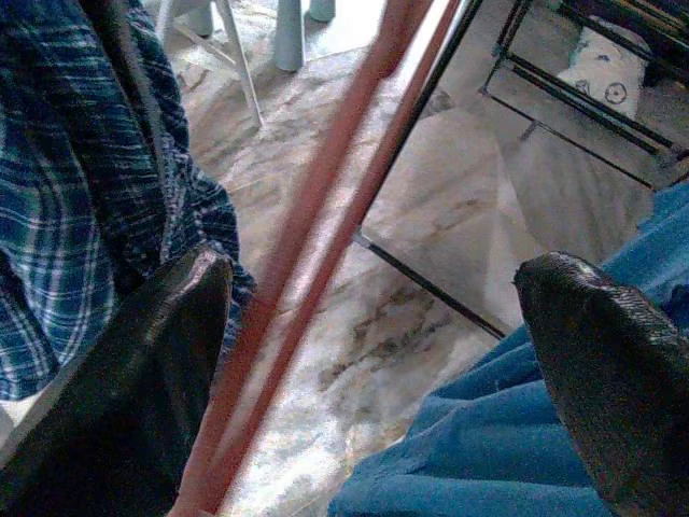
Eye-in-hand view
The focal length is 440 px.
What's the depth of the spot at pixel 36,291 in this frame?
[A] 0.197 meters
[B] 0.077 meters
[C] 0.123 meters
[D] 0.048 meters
A
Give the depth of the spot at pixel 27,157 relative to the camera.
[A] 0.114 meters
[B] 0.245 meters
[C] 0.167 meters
C
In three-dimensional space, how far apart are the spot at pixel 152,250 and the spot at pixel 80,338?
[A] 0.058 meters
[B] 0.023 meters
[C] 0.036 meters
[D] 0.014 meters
A
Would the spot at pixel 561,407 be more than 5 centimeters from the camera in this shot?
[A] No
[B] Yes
B
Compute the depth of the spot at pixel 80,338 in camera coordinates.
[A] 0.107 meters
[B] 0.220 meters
B
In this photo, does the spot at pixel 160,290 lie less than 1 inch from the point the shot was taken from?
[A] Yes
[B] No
B
